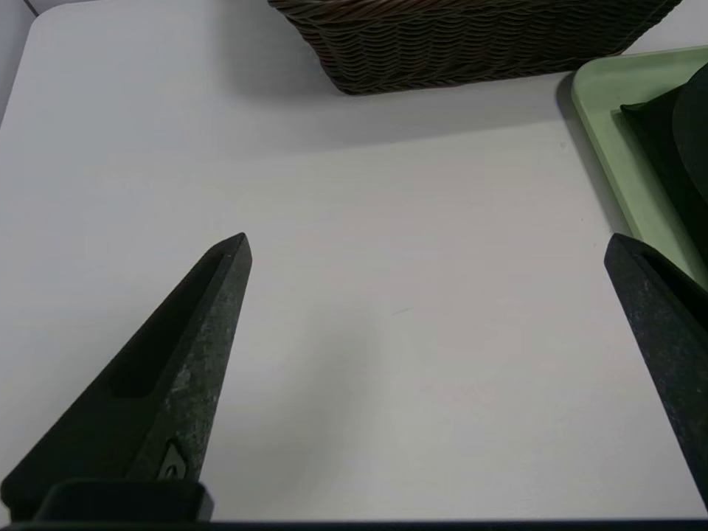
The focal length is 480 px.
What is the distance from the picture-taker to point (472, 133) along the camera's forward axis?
1.103 ft

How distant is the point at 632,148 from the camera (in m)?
0.314

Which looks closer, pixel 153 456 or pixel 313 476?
pixel 153 456

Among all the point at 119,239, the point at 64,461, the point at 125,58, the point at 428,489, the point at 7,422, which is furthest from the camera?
the point at 125,58

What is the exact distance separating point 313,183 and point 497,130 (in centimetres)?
13.8

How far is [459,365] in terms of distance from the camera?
263 mm

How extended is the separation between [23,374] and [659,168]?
0.409m

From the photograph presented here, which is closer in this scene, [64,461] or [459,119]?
[64,461]

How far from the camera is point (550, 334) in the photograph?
26.6 centimetres

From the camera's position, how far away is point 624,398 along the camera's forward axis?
9.70 inches

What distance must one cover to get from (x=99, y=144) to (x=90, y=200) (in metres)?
0.050

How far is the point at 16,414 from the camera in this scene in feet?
0.902

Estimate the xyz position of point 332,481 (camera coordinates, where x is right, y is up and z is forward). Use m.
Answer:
(-0.011, -0.110, 0.243)

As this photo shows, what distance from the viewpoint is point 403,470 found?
0.242 m

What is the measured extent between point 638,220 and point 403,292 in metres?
0.158

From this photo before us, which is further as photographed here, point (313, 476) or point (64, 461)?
point (313, 476)

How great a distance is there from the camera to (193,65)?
393mm

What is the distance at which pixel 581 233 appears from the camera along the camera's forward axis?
293 mm

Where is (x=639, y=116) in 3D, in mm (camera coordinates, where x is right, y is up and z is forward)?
(197, 102, 311)

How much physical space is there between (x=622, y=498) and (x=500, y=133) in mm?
239

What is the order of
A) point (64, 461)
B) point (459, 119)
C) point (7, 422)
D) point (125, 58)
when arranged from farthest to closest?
point (125, 58) → point (459, 119) → point (7, 422) → point (64, 461)

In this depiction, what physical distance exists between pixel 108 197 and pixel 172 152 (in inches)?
2.13

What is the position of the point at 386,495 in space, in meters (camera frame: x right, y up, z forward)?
(0.017, -0.115, 0.238)
